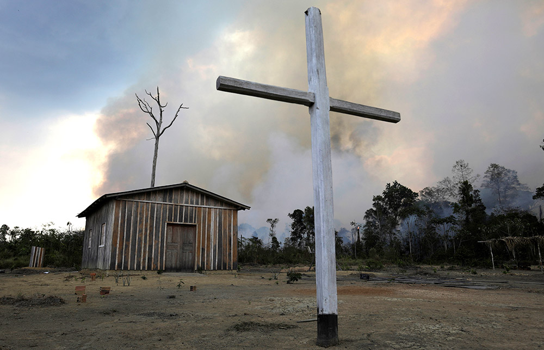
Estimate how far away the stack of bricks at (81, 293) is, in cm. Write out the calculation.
Endpoints: (79, 285), (81, 302)
Physical size ≈ 40.2 cm
Apparent size = sqrt((81 - 79)^2 + (302 - 285)^2) = 17 px
Focal length ≈ 340 px
Distance from the camera = focal length * physical size / apparent size = 340 * 40.2 / 17 = 804.0 cm
